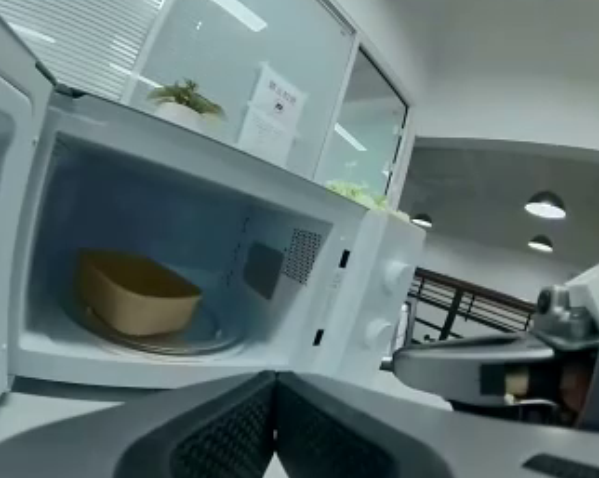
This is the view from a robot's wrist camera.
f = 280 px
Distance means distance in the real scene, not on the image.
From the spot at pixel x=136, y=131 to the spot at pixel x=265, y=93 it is 130 cm.
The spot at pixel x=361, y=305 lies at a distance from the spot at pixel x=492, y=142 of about 252 cm.
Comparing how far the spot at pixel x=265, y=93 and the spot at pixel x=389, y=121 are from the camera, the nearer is the spot at pixel x=265, y=93.
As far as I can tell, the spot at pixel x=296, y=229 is 38 cm from the camera.
